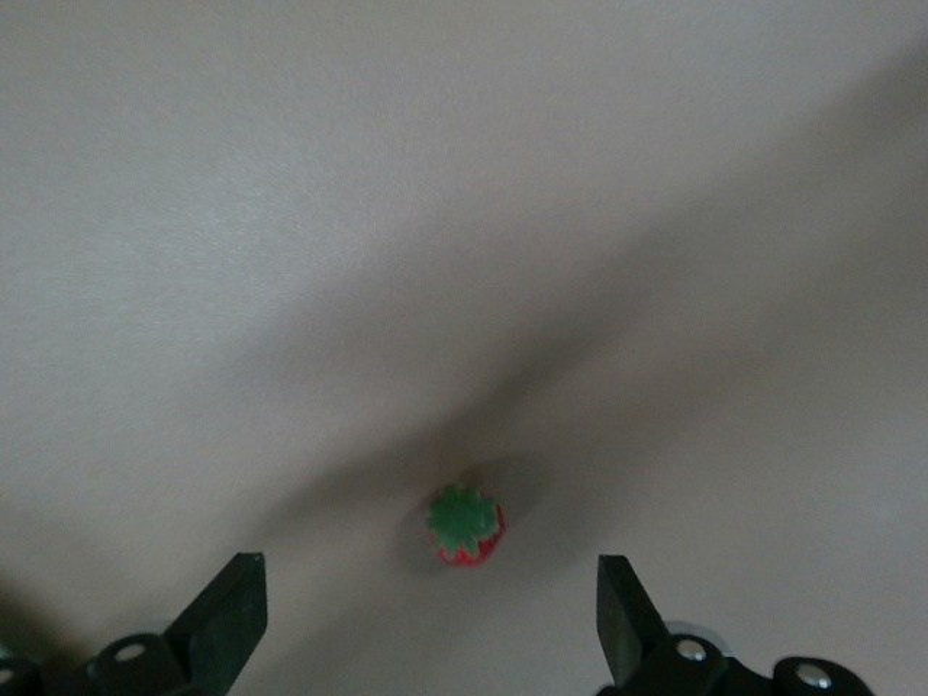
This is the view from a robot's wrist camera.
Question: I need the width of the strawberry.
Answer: 30 millimetres

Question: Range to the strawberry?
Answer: 218 millimetres

